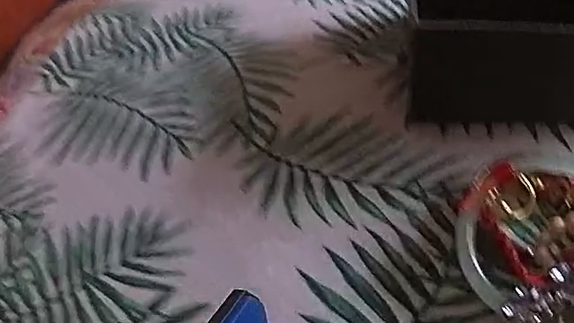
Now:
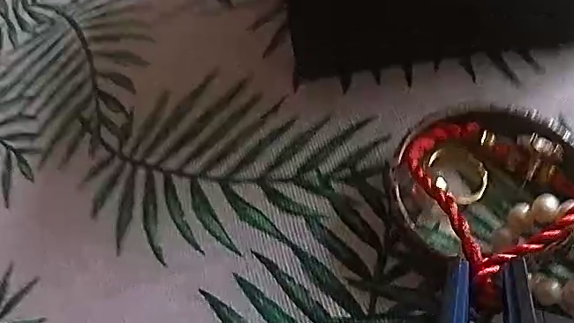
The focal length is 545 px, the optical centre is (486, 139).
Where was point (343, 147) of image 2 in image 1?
[438, 171]
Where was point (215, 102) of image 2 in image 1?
[345, 130]
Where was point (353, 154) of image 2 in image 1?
[445, 177]
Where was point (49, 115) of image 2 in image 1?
[206, 116]
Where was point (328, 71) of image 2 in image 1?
[431, 120]
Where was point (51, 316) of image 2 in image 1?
[199, 249]
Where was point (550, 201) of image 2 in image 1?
out of view
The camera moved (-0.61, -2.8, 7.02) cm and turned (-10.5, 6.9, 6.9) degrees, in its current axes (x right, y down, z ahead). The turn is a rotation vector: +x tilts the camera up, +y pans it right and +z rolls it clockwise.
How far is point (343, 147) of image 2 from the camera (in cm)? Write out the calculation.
Same point in image 1: (438, 171)
Lens distortion: small
Without the rotation = (438, 171) rotated by (10.5, -6.9, -6.9) degrees = (369, 80)
Parallax in y = 80 − 147 = -67 px
Pixels from centre = 80 − 139 = -59 px
Depth = (focal length × move down − pixels from centre × move ahead) ÷ parallax = (545 × (-2.8) − (-59) × 7.02) ÷ (-67) = (-1526 − (-414.18)) ÷ (-67) = -1111.82 ÷ (-67) = 16.6 cm
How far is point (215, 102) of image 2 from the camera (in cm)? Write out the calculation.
Same point in image 1: (345, 130)
Lens distortion: too large to triangulate
Depth by eye ≈ 17.8 cm
